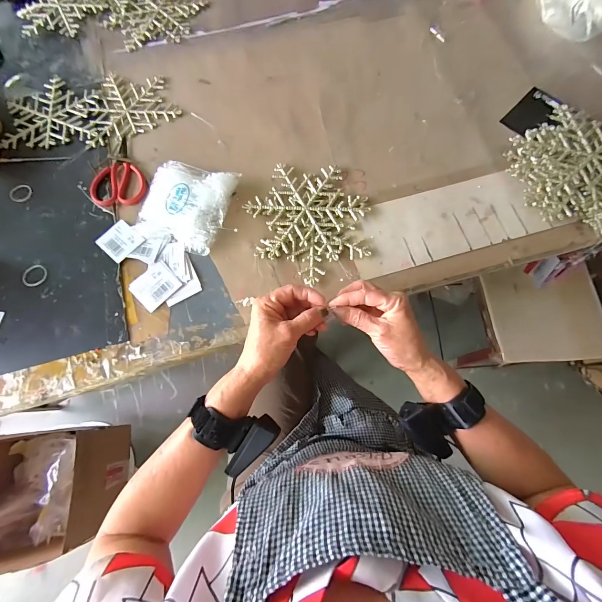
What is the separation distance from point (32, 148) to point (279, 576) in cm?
70.5

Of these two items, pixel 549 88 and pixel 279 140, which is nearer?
pixel 279 140

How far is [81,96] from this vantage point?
0.555 meters

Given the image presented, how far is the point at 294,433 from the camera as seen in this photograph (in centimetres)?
48.2

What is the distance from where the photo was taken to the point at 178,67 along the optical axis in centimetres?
58.0

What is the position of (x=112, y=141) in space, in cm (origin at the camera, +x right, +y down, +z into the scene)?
(-32.2, -27.3, 52.8)

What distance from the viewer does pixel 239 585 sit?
0.665ft

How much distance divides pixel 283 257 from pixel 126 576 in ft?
1.195

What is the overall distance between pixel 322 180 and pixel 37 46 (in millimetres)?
636

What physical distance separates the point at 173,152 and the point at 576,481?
60.80 inches

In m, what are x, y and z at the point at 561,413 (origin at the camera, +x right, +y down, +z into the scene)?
(0.901, 0.390, 1.068)

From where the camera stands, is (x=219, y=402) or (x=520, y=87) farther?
(x=520, y=87)

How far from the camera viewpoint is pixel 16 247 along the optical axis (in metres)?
0.464

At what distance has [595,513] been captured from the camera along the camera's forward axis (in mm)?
241

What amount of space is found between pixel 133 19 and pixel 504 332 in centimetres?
99.4

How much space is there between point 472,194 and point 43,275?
65.3 centimetres

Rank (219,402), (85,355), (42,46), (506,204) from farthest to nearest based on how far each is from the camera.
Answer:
(42,46) → (506,204) → (85,355) → (219,402)

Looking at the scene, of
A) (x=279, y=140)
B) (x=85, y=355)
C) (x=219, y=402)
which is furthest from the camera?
(x=279, y=140)

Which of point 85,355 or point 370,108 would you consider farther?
point 370,108

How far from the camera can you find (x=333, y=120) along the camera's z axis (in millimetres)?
530

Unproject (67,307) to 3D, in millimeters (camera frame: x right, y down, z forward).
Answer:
(-328, 9, 433)

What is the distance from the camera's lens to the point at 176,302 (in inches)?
17.17

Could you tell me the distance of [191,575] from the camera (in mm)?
219
